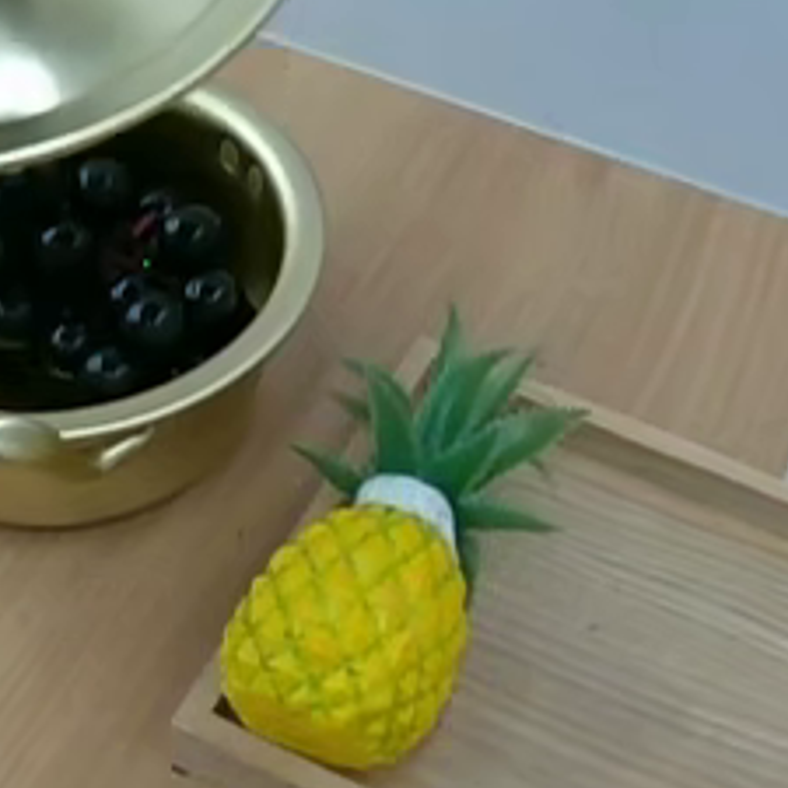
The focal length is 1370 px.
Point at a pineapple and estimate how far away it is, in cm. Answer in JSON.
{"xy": [341, 649], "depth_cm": 32.5}
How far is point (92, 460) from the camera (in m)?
0.36
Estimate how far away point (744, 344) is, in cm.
47.8
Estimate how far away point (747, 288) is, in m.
0.49
